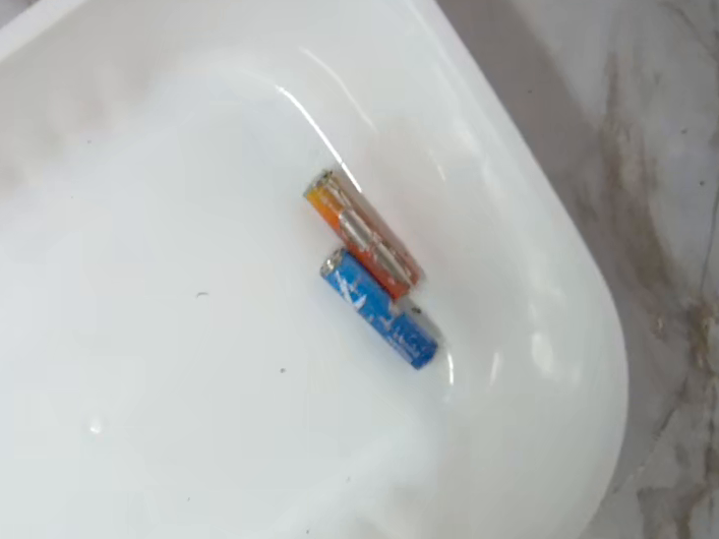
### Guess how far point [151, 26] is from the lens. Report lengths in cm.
18.5 centimeters, roughly.

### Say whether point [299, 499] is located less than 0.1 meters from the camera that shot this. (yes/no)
No.

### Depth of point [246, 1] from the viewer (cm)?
19.7 centimeters or so.

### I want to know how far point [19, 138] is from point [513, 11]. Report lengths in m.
roughly 0.159 meters

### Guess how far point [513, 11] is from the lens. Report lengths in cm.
That's 24.5 centimeters.

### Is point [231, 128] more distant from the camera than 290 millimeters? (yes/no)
No.

